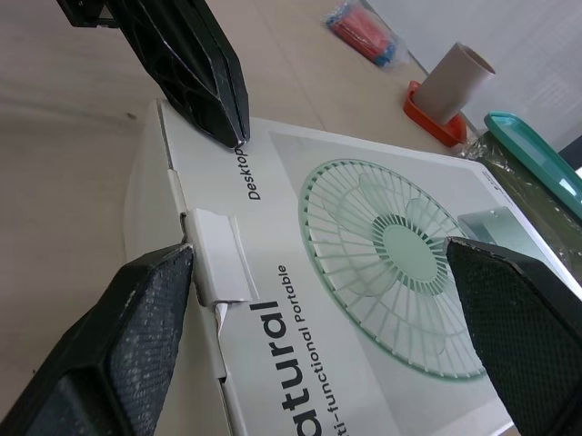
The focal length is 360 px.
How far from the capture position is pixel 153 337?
7.2cm

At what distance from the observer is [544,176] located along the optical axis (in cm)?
38.3

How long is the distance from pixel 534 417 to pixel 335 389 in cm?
5.1

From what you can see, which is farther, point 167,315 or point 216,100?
point 216,100

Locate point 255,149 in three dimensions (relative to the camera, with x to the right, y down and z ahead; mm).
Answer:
(-15, -31, 150)

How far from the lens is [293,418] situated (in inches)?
3.63

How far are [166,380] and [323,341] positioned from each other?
0.161 feet

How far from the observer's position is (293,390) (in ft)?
0.318

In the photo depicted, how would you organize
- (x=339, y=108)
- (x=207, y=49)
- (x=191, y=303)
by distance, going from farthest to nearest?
(x=339, y=108) > (x=207, y=49) > (x=191, y=303)

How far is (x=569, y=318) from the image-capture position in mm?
61

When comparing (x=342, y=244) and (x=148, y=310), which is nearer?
(x=148, y=310)

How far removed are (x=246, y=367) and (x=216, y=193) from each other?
0.193 feet

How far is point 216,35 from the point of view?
0.419 feet

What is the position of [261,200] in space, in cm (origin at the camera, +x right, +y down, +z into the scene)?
(-1.1, -0.8, 13.4)

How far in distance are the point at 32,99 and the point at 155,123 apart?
0.129 metres

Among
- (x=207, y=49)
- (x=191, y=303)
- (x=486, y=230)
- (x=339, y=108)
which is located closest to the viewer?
(x=191, y=303)

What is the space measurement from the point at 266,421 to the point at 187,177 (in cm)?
7.9

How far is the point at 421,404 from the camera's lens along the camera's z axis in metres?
0.114

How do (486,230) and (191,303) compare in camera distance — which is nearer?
(191,303)

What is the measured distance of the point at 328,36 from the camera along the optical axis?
0.523 meters

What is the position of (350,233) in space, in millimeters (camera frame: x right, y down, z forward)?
(25, 5, 147)

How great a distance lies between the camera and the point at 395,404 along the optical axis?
10.9 cm

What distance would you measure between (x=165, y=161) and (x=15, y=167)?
11.1 centimetres
